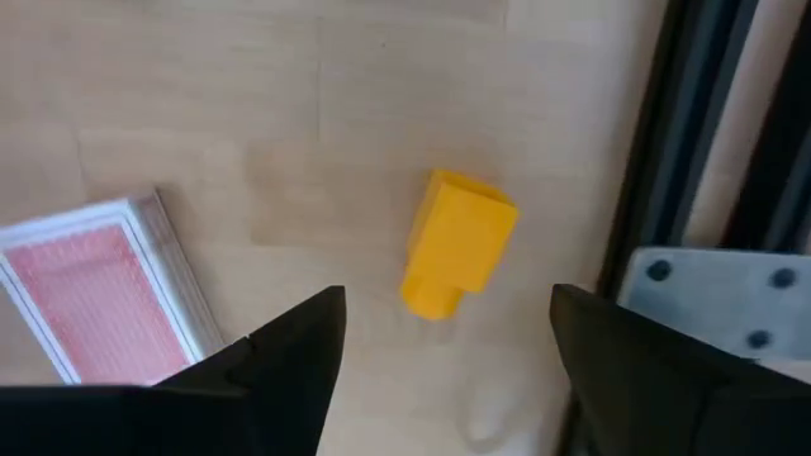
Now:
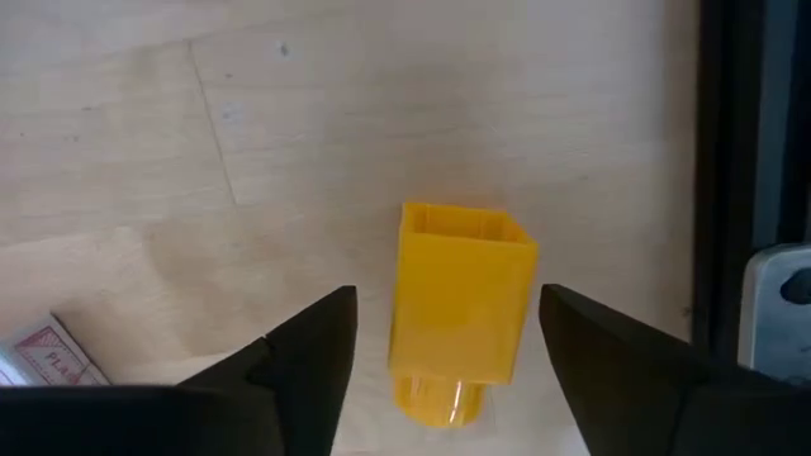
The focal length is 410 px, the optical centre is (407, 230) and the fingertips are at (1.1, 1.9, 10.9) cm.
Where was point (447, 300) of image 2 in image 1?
[458, 229]
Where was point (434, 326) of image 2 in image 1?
[445, 244]
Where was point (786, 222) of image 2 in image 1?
[659, 231]
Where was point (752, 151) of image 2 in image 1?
[651, 182]
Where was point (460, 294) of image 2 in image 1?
[467, 227]
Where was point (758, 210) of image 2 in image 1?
[646, 220]
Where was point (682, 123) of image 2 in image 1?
[618, 153]
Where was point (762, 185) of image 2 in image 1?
[652, 204]
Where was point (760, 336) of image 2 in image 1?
[630, 297]
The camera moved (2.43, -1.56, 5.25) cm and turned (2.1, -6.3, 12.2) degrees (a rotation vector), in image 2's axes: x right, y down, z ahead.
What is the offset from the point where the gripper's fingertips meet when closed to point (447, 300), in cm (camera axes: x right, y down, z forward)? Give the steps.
Match in image 1: (458, 229)
Lens distortion: small
Without the rotation = (458, 229) rotated by (-2.1, 6.3, -12.2) degrees = (504, 228)
Disparity in y = 228 - 300 = -72 px
Pixels from centre = 228 - 230 = -2 px
Depth = (focal length × move down - pixels from centre × move ahead) / disparity = (410 × (-1.56) - (-2) × 5.25) / (-72) = (-639.6 - (-10.5)) / (-72) = -629.1 / (-72) = 8.7 cm
Right of the camera = (x - centre x) × depth / focal length = (447 - 407) × 8.7 / 410 = 0.8 cm
Down from the camera = (y - centre y) × depth / focal length = (300 - 230) × 8.7 / 410 = 1.5 cm
From the fingertips = (right, down, depth) - fingertips = (0.8, 1.5, 8.7) - (1.1, 1.9, 10.9) = (-0.3, -0.4, -2.2) cm
Between the fingers? maybe
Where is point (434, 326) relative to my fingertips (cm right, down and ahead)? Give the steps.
Match in image 1: (445, 244)
Lens distortion: small
Without the rotation = (445, 244) rotated by (-2.1, 6.3, -12.2) degrees = (495, 246)
Disparity in y = 246 - 326 = -80 px
Pixels from centre = 246 - 230 = 16 px
Depth = (focal length × move down - pixels from centre × move ahead) / disparity = (410 × (-1.56) - 16 × 5.25) / (-80) = (-639.6 - 84) / (-80) = -723.6 / (-80) = 9.0 cm
Right of the camera = (x - centre x) × depth / focal length = (434 - 407) × 9.0 / 410 = 0.6 cm
Down from the camera = (y - centre y) × depth / focal length = (326 - 230) × 9.0 / 410 = 2.1 cm
From the fingertips = (right, down, depth) - fingertips = (0.6, 2.1, 9.0) - (1.1, 1.9, 10.9) = (-0.5, 0.2, -1.9) cm
Between the fingers? yes
